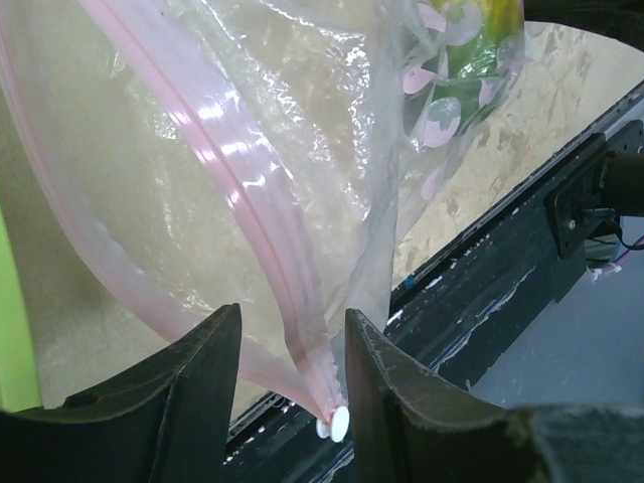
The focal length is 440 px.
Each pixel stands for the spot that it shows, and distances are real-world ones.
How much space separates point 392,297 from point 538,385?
0.787 ft

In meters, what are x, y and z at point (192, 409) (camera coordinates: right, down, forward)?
(-0.025, 0.032, 0.083)

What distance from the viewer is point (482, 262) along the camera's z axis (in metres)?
0.358

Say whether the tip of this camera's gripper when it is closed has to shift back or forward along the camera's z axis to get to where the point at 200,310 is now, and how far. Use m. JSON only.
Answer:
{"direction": "forward", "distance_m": 0.086}

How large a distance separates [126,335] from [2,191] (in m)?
0.081

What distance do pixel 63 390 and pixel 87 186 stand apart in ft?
0.302

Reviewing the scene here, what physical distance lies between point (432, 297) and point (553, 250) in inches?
6.80

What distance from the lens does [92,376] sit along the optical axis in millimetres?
196

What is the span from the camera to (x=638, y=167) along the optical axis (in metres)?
0.412

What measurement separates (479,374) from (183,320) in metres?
0.264

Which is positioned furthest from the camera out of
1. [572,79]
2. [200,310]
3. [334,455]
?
[572,79]

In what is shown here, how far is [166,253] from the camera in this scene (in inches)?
8.61

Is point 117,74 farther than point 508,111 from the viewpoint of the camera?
No

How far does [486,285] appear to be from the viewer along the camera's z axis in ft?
1.197

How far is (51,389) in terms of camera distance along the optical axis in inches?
7.37

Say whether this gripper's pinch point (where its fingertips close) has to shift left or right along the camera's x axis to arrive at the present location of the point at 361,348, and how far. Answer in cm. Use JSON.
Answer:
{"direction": "right", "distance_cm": 2.0}

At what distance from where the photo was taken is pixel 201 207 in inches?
8.90

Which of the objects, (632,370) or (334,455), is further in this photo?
(632,370)

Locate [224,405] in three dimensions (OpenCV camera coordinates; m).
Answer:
(-0.025, 0.043, 0.112)

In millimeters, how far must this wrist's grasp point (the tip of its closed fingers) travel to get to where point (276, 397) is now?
131

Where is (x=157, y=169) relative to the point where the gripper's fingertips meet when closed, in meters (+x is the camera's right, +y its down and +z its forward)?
(-0.069, -0.060, 0.059)

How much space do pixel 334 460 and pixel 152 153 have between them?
223 mm

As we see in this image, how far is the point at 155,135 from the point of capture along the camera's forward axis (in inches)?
7.99

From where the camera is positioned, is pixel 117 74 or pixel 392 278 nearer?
pixel 117 74

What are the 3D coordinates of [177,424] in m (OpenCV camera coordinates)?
(-0.025, 0.032, 0.075)

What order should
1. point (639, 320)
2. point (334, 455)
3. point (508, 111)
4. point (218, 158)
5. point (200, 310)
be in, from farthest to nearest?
point (639, 320)
point (508, 111)
point (334, 455)
point (200, 310)
point (218, 158)

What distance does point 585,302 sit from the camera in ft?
1.564
